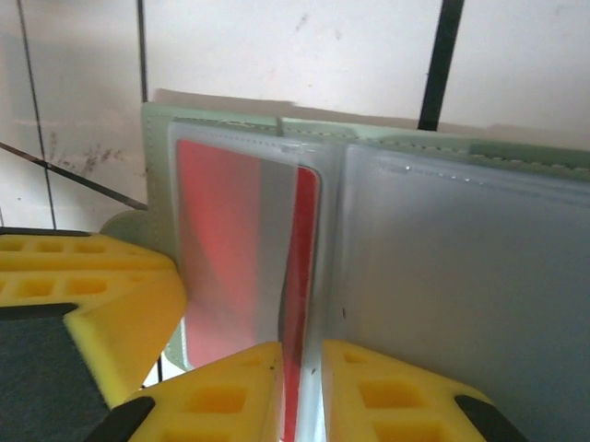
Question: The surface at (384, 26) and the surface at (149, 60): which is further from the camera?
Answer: the surface at (149, 60)

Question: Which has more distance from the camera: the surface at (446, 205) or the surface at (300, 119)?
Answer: the surface at (300, 119)

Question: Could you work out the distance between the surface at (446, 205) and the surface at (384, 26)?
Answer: 3.8cm

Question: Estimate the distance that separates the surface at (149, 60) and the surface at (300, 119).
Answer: 6.5cm

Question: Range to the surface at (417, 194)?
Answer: 7.2cm

